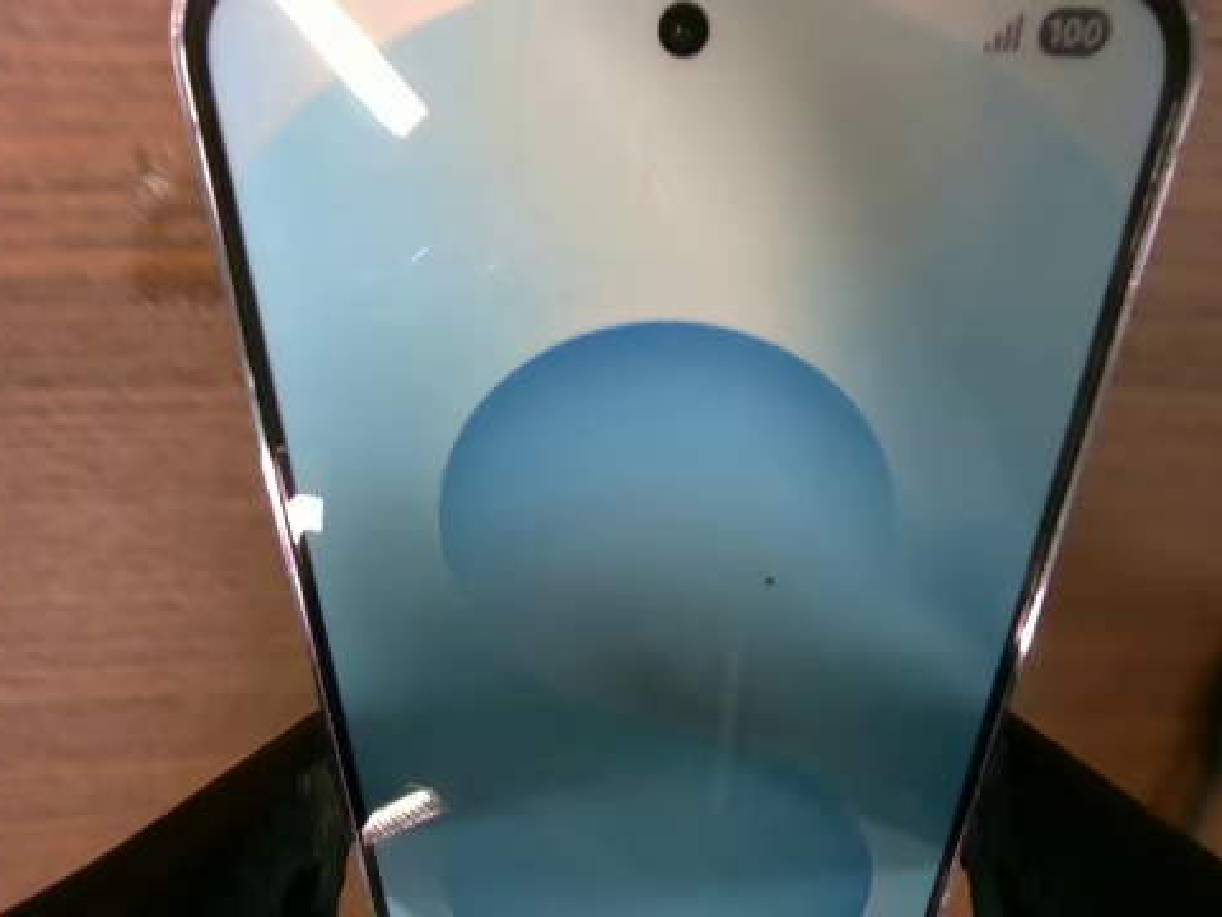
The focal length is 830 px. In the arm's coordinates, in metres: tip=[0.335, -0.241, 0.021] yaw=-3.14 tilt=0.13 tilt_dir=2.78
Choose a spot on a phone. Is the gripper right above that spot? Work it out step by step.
Phone: pixel (683, 263)
Where the gripper would land: (650, 752)
Offset right in the picture ≈ 0.001 m
Offset up in the picture ≈ 0.058 m
Picture right, in the arm's axes = (cos(yaw), sin(yaw)) = (cos(-3.14), sin(-3.14)) = (-1.000, -0.002)
Picture up, in the arm's axes = (-sin(yaw), cos(yaw)) = (0.002, -1.000)
Move = offset right × picture right + offset up × picture up = 0.001 × (-1.000, -0.002) + 0.058 × (0.002, -1.000) = (-0.001, -0.058) m
Goal = tip + move = (0.335, -0.241) + (-0.001, -0.058) = (0.334, -0.299) m
Distance to move = √((-0.001)² + (-0.058)²) = 0.058 m
Lined up (within 0.02 m)? 0.058 ≥ 0.02, so no
